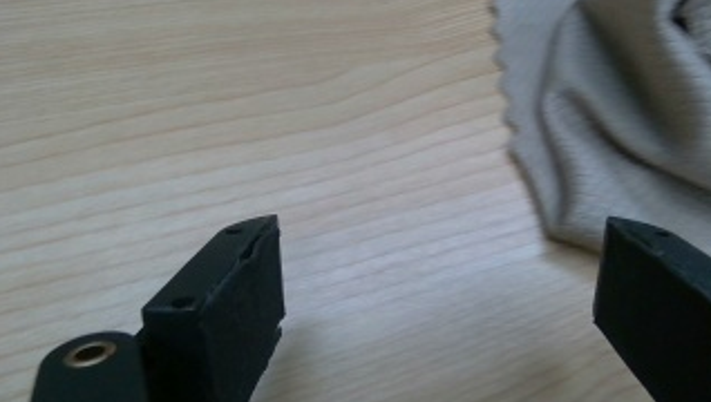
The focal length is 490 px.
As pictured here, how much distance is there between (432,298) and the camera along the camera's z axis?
11.7 centimetres

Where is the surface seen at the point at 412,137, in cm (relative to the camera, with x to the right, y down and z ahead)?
(1.7, -1.9, 14.5)

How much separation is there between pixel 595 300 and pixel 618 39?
8.7 centimetres

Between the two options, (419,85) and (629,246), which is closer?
(629,246)

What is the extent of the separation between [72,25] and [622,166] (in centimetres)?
18.3

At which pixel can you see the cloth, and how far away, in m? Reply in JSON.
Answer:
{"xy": [700, 99], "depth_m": 0.120}

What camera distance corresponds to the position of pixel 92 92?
0.155 metres

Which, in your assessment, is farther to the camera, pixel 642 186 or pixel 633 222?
pixel 642 186

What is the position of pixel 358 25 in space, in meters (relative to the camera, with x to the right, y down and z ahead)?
(0.002, -0.061, 0.173)

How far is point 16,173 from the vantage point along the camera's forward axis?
0.455ft

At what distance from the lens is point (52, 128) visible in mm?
148

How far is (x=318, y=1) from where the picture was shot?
7.12 inches

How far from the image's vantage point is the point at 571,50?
0.164 metres

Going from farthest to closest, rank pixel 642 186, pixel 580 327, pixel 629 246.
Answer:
1. pixel 642 186
2. pixel 580 327
3. pixel 629 246

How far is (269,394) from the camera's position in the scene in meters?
0.105

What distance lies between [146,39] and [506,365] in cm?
15.1

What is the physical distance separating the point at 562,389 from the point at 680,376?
3.8 cm

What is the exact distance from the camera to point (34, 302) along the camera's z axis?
0.386ft
